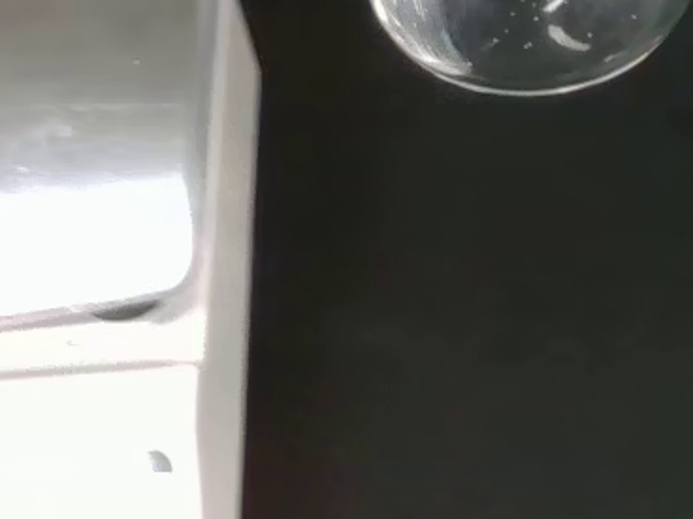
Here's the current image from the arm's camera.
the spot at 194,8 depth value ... 35 cm
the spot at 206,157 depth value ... 31 cm
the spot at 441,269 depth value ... 36 cm
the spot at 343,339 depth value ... 35 cm
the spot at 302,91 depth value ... 40 cm
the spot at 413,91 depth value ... 40 cm
